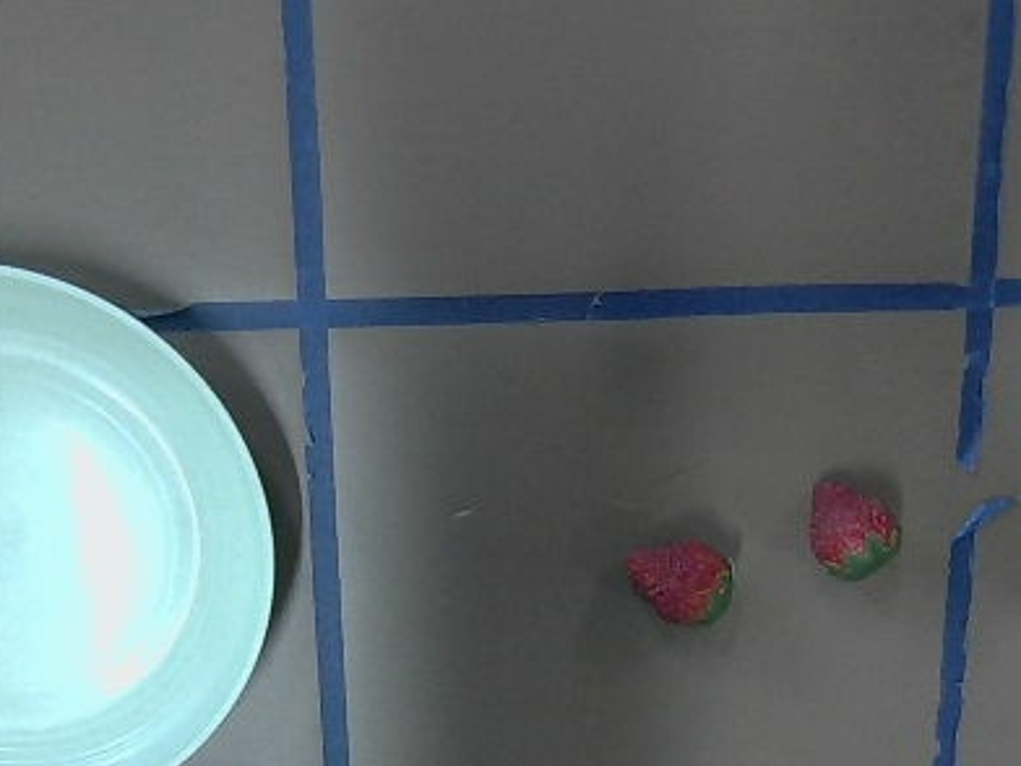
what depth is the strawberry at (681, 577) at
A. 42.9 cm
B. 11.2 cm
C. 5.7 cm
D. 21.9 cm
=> A
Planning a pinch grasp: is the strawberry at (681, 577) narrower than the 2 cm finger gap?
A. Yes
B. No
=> B
